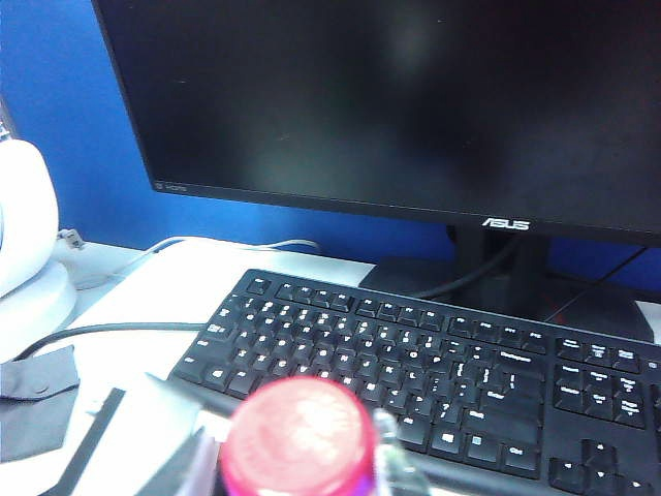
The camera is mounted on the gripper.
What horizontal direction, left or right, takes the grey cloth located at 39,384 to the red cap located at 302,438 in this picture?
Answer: Right
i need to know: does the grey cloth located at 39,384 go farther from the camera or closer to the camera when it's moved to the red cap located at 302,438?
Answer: Closer
